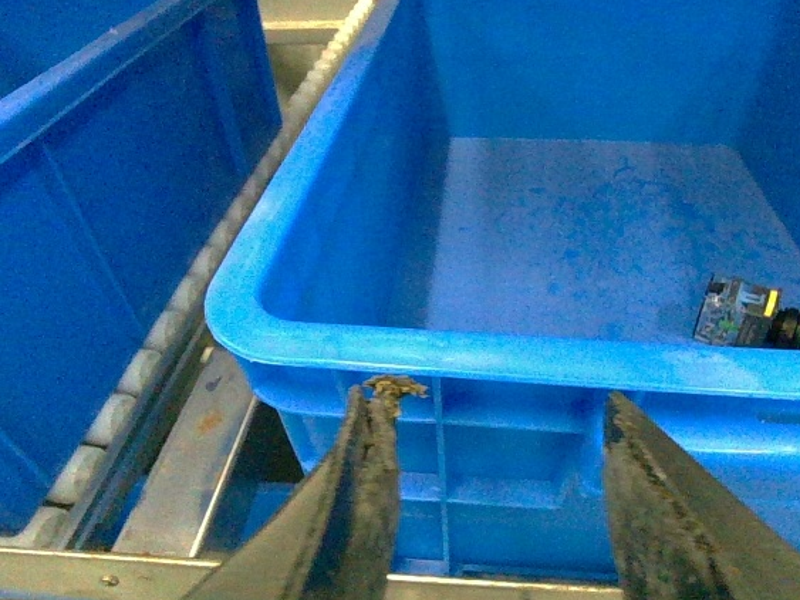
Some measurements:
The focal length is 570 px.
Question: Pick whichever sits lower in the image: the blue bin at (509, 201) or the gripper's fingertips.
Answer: the gripper's fingertips

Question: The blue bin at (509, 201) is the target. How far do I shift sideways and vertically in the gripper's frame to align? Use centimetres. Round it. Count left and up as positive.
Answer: -4, -13

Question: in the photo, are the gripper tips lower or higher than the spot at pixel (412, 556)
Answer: higher

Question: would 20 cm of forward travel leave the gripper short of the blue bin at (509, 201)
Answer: yes

